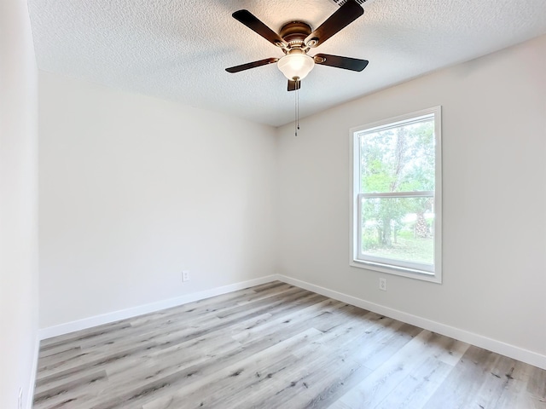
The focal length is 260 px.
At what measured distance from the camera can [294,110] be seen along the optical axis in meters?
3.49

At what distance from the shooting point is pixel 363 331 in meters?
2.53

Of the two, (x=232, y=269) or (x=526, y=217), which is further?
(x=232, y=269)

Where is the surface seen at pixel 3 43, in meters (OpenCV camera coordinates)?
(-1.05, -0.63, 1.02)

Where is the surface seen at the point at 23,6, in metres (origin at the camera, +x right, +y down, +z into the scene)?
(-1.43, -1.14, 1.50)

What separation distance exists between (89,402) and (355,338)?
206 cm

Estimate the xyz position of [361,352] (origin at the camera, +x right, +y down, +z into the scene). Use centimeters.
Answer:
(74, 124, 219)

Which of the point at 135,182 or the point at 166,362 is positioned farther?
the point at 135,182

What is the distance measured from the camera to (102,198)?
2.71 m

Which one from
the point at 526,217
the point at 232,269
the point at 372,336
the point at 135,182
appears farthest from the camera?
the point at 232,269

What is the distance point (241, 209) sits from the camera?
151 inches

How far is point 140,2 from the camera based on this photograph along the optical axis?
62.9 inches

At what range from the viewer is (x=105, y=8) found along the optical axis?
5.41 ft

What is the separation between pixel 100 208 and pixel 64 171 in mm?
457

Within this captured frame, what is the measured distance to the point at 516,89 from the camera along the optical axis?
81.0 inches

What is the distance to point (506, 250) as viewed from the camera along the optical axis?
211cm

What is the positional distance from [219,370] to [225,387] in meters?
0.20

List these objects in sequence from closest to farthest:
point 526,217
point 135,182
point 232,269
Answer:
point 526,217 < point 135,182 < point 232,269

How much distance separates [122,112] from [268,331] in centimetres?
276

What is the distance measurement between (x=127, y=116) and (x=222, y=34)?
1.58 metres

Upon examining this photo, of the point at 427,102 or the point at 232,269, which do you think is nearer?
the point at 427,102

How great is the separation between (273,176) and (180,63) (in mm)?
2232

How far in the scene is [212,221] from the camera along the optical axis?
3533 mm
